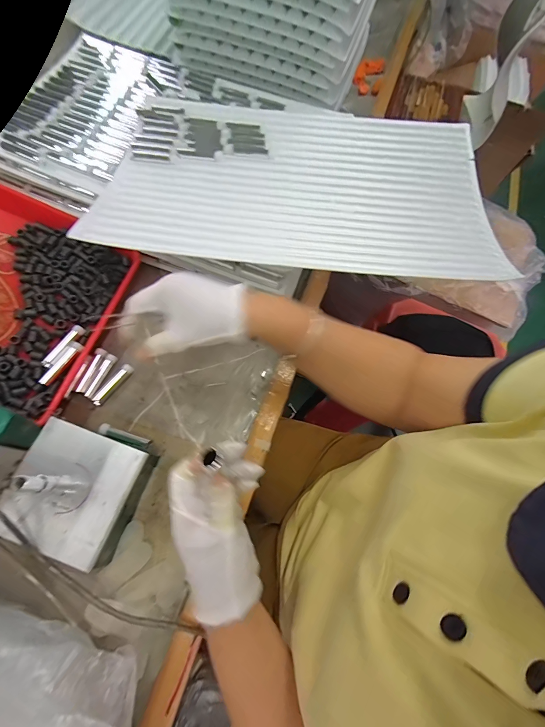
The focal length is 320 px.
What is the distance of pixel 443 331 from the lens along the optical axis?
2.294 feet

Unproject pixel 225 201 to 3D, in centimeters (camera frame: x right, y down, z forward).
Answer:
(-6.2, -21.5, 43.0)

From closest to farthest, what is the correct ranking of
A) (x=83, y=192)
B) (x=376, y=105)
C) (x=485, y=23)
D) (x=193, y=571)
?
(x=193, y=571) < (x=83, y=192) < (x=376, y=105) < (x=485, y=23)

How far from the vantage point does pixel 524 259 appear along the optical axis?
2.861 ft

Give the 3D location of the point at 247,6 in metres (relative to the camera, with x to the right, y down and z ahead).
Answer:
(-0.040, -0.571, 0.518)

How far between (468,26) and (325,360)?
6.537 ft

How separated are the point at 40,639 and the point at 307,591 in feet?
0.809

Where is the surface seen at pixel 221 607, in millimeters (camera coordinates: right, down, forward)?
(-39, 187, 247)

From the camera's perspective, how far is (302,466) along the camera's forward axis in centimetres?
47.3

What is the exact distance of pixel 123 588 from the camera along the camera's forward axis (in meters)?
0.349

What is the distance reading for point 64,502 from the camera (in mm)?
339

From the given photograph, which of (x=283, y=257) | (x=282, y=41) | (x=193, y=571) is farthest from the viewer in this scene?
(x=282, y=41)

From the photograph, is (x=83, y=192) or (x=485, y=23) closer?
(x=83, y=192)

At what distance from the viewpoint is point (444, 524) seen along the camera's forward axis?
0.666 feet

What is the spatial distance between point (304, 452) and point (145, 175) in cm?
44.7

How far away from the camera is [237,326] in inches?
11.48

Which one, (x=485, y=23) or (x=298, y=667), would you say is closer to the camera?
(x=298, y=667)

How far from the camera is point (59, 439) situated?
1.165ft

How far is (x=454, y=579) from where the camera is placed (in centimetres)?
17.9

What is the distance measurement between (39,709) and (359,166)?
642mm

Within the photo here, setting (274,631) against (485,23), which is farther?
(485,23)

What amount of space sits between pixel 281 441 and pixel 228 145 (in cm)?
43.9

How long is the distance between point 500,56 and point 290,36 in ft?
3.059
